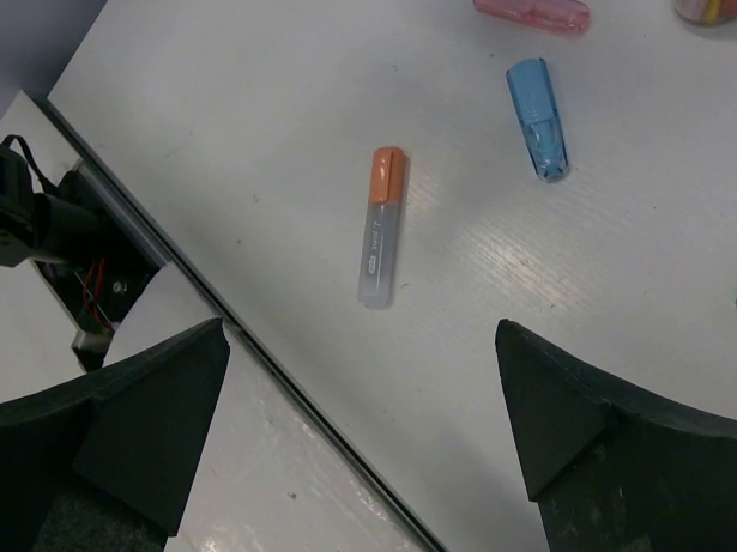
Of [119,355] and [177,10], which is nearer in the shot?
[119,355]

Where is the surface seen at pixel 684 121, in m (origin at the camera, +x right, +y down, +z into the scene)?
(0.189, -0.092, 0.272)

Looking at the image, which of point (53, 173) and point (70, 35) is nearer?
point (53, 173)

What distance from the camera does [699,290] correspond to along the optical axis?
0.831 feet

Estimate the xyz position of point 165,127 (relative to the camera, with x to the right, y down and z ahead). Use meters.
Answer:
(-0.209, -0.153, 0.485)

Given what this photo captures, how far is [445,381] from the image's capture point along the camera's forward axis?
308mm

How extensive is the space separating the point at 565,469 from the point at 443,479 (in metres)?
0.22

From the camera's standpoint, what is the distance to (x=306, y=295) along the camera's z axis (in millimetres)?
369

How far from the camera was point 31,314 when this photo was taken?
52.3cm

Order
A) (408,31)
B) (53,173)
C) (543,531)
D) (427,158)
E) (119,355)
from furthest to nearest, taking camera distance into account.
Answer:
1. (53,173)
2. (119,355)
3. (408,31)
4. (427,158)
5. (543,531)

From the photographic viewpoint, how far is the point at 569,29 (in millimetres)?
311

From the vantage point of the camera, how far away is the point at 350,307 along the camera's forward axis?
0.35 metres

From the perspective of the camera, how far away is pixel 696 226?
25.9 centimetres

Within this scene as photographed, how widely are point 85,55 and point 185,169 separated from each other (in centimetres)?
27.1

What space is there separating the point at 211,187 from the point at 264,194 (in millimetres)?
65

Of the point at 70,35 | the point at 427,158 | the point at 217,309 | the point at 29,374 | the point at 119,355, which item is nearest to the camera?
the point at 427,158

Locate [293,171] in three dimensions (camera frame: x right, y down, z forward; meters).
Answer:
(-0.064, -0.088, 0.398)

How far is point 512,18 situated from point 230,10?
29.6cm

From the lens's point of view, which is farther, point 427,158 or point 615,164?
point 427,158

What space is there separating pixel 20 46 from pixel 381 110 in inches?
20.34

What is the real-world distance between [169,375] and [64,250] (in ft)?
1.34

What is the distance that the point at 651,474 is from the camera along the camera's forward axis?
0.208 feet

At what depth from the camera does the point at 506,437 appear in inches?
11.20
